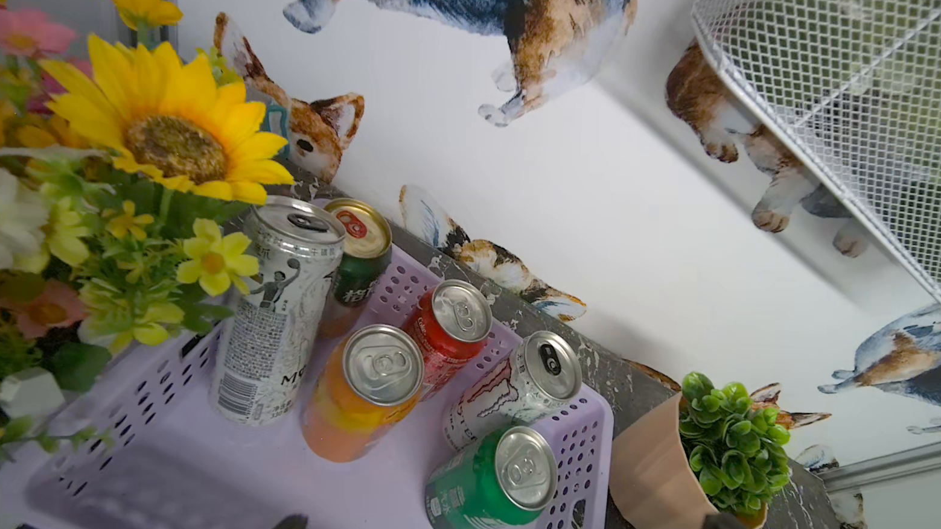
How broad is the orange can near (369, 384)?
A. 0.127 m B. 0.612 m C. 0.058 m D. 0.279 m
C

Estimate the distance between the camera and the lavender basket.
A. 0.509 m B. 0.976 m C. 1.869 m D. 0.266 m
D

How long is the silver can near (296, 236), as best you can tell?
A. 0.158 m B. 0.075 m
A

